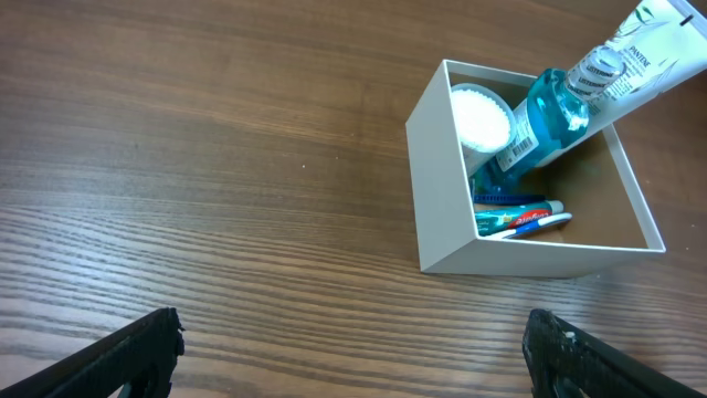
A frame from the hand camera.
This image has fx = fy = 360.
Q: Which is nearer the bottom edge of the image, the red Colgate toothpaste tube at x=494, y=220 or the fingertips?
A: The fingertips are closer to the bottom edge than the red Colgate toothpaste tube at x=494, y=220.
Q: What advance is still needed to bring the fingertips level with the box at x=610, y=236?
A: 22.9 cm or so.
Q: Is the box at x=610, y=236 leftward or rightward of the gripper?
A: Should be right.
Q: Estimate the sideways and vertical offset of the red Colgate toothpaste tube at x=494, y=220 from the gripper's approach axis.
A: Aligning the claw with the red Colgate toothpaste tube at x=494, y=220 in the gripper frame takes 14.7 cm right and 11.2 cm down.
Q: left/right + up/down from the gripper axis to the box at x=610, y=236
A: The sideways and vertical offset from the gripper's axis to the box at x=610, y=236 is 25.4 cm right and 11.4 cm down.
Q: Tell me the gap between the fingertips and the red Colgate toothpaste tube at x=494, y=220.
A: About 31.6 cm from the red Colgate toothpaste tube at x=494, y=220.
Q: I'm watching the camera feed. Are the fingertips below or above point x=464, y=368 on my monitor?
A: In the picture, the fingertips are above point x=464, y=368.
